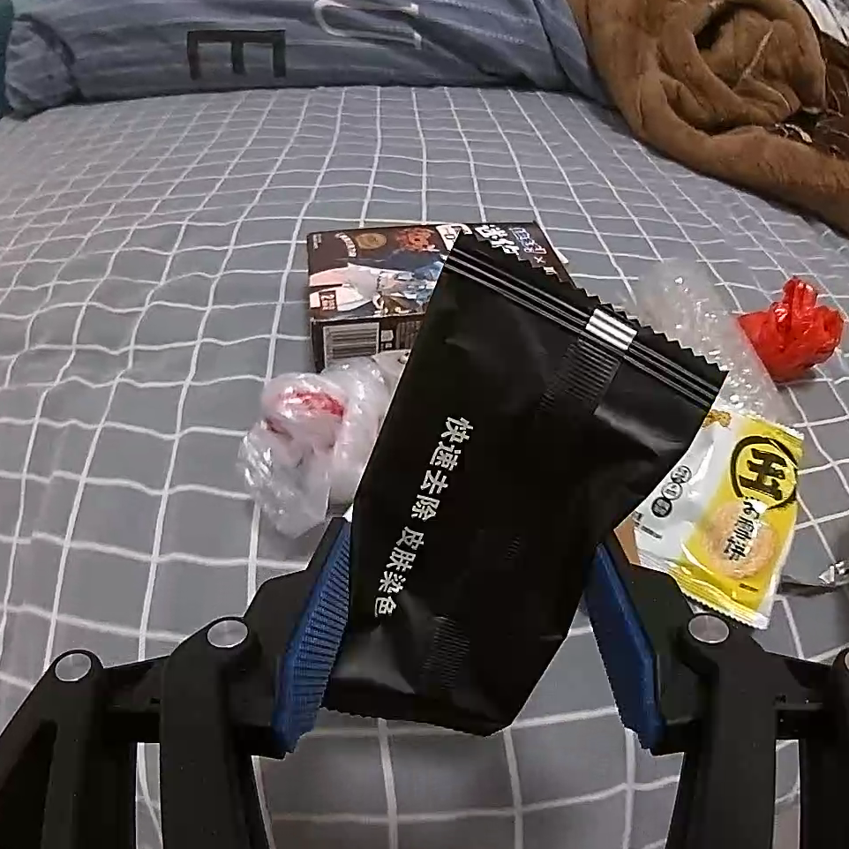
The black packet at pixel (x=540, y=413): which way does the yellow snack packet at pixel (x=717, y=524) have to move to get there, right or left?
Left.
Is the black packet at pixel (x=540, y=413) narrower than a width of 3 centimetres? True or false?
False.
Measured from the camera, is the black packet at pixel (x=540, y=413) closer or farther than the yellow snack packet at pixel (x=717, y=524)?
Closer.
